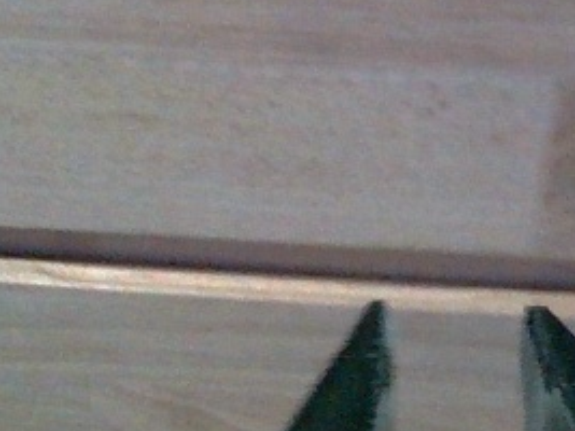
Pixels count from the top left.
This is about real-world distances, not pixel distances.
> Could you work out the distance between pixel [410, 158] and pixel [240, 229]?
3.0in
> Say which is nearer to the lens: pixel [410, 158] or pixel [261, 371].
pixel [410, 158]
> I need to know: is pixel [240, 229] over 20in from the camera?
no
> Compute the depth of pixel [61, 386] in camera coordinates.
16.3in
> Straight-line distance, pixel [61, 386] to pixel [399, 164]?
8.0in
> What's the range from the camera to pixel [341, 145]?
12.1in
